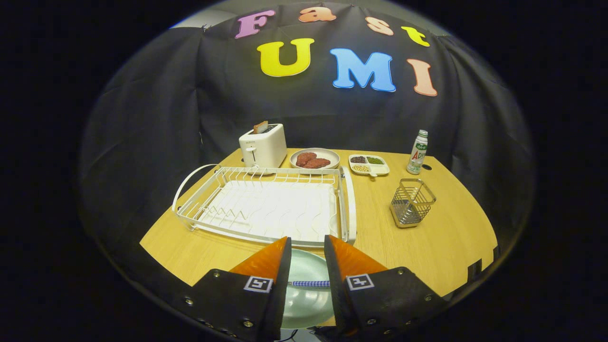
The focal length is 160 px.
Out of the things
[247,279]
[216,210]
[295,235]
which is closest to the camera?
[247,279]

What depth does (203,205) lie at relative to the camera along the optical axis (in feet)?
1.249

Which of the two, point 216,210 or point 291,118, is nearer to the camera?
point 216,210

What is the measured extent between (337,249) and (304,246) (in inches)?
7.18

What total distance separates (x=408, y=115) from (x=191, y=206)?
43.95 inches

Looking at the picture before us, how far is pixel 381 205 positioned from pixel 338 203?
0.386 ft

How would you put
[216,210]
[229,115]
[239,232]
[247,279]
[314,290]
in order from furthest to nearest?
[229,115] → [216,210] → [239,232] → [314,290] → [247,279]

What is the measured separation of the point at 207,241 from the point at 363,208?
0.394 meters

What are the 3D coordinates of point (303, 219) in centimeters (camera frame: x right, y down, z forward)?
(-1.3, 11.2, 34.7)

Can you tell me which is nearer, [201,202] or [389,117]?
[201,202]

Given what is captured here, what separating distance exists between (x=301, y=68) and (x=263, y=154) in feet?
1.960

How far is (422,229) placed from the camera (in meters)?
0.278

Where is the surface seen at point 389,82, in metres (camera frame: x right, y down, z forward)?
(0.442, -0.594, 0.609)

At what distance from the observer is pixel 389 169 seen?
0.571 metres

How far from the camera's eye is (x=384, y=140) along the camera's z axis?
2.592 feet

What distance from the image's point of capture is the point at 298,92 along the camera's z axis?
710mm

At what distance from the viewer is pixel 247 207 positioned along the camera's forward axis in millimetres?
391

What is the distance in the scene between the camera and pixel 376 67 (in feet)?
1.883

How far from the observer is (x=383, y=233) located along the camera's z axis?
11.43 inches

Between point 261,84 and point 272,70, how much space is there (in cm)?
11.9

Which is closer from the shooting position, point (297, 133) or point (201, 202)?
point (201, 202)

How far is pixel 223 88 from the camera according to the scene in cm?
69.4

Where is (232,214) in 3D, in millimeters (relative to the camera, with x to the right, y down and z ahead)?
(-199, 112, 364)
